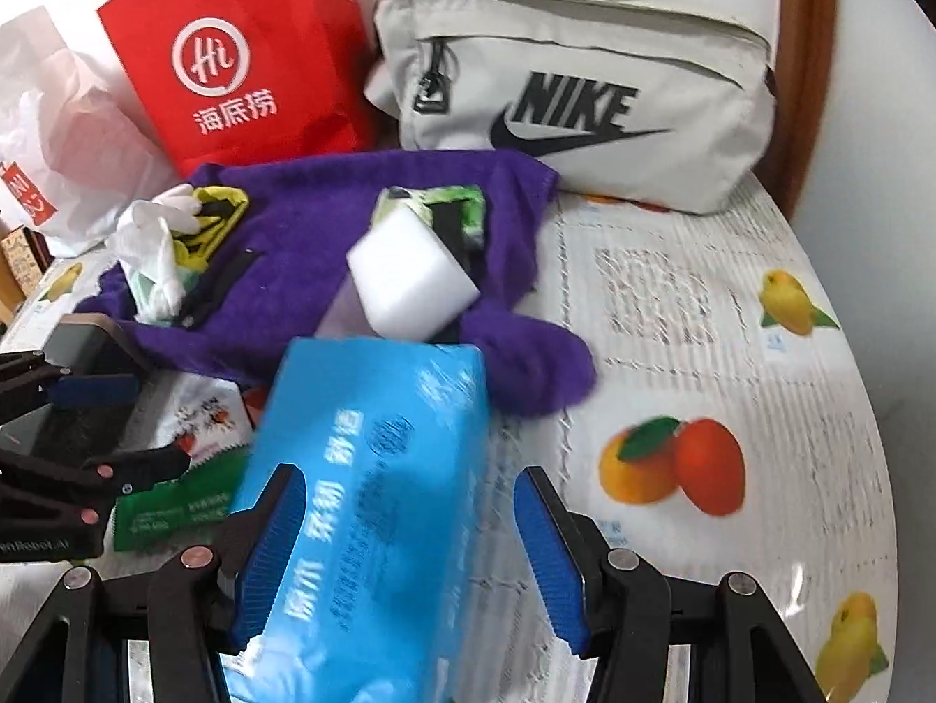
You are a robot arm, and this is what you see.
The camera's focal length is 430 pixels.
If a robot asked for the rightmost of the blue tissue pack and the green packet near column 201, row 495 picked the blue tissue pack, did it make a mistake?
No.
If x increases rightward in the image, is the image x of the green packet near column 201, row 495 minus the image x of the blue tissue pack positive or negative?
Negative.
Moving the red paper bag near column 244, row 50 away from the photo's centre by pushing: which side is the pusher on, left or right?
Right.
Treated as a south-up map, would the blue tissue pack lie to the north of the white sponge block near column 410, row 284?
Yes.
